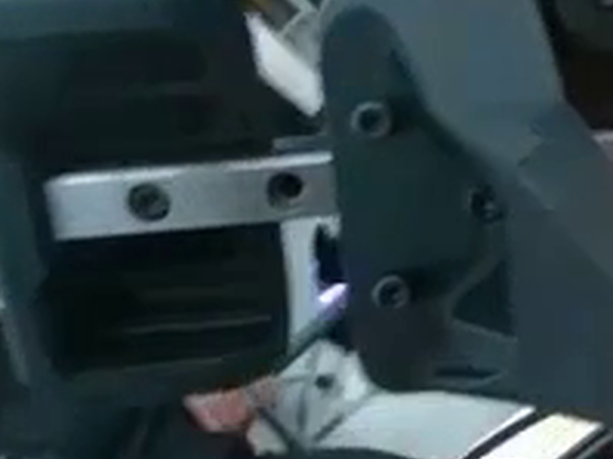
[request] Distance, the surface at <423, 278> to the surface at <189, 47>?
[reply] It comes to 5.1 cm.
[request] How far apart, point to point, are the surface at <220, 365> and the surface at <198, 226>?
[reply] Straight line: 2.2 cm.
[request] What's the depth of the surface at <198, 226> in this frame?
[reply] I'd say 16.9 cm.
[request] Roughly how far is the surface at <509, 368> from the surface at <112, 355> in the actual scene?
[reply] 7.1 cm or so.
